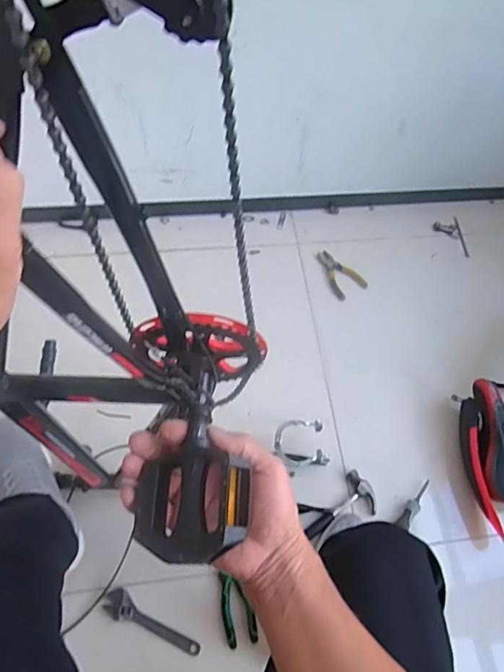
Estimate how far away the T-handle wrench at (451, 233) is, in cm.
142.4
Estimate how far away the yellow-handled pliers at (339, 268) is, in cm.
133.1
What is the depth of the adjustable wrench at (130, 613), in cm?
90.3
